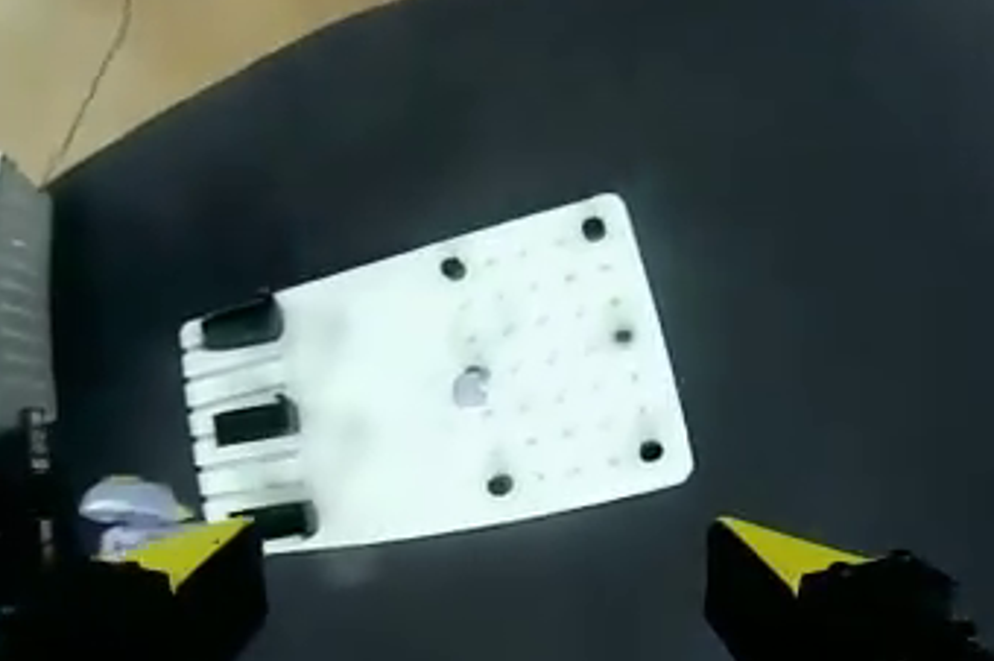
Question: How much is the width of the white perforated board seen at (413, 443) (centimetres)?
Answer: 15.6cm

